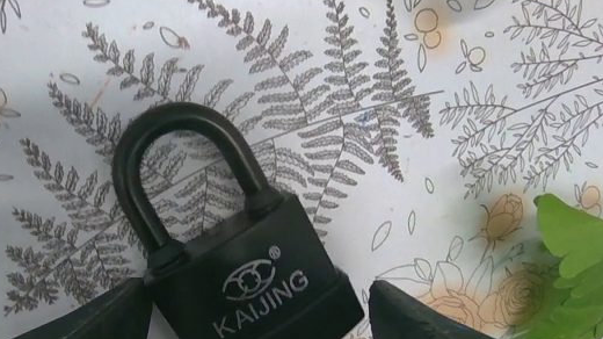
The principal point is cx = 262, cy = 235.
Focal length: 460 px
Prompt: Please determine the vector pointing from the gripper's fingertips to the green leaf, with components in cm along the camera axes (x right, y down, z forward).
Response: 12.6, -0.1, 1.8

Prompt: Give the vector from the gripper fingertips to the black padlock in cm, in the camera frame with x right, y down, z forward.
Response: -0.2, -0.1, -1.7

